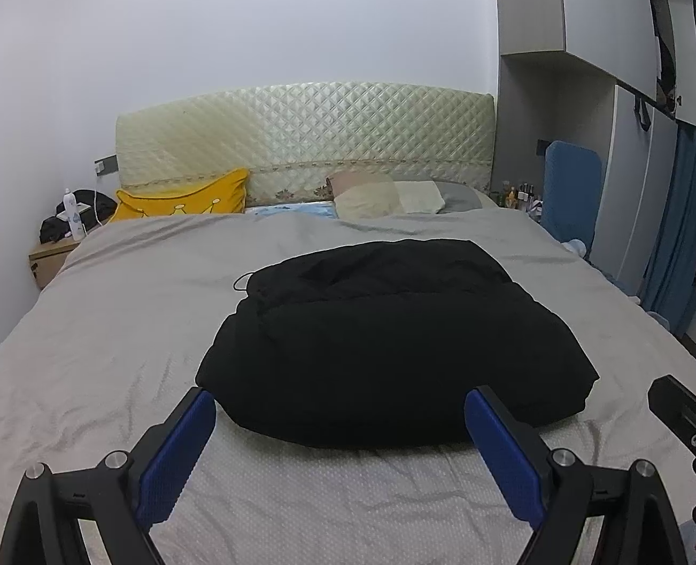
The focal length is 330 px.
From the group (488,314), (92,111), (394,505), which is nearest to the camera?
(394,505)

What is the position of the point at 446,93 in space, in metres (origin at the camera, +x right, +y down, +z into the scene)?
(0.436, -0.842, 1.239)

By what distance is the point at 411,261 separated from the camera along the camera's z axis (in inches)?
18.39

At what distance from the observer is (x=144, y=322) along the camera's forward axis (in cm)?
60.4

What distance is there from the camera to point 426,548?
256mm

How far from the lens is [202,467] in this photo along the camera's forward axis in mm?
341

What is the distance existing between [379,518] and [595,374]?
348mm

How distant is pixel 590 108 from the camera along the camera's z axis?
1066 mm

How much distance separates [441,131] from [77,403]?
5.100ft

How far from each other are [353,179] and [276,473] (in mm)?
1145

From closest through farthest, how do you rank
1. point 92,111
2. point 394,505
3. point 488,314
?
1. point 394,505
2. point 488,314
3. point 92,111

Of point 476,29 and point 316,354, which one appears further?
point 476,29

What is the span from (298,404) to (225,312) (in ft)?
1.21

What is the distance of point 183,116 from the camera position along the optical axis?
114.4 centimetres

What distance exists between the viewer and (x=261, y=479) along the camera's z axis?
0.34 m

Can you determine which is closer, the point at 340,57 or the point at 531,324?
the point at 531,324

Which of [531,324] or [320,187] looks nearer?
[531,324]

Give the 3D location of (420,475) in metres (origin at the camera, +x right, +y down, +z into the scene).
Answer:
(0.090, 0.234, 0.344)

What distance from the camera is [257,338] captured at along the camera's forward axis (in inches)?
14.20

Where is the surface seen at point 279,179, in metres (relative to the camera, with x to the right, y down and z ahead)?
(-0.292, -0.445, 1.340)

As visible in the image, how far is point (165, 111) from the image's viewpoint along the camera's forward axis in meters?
1.12

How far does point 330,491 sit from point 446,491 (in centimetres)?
13.8

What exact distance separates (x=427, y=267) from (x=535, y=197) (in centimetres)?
147.6
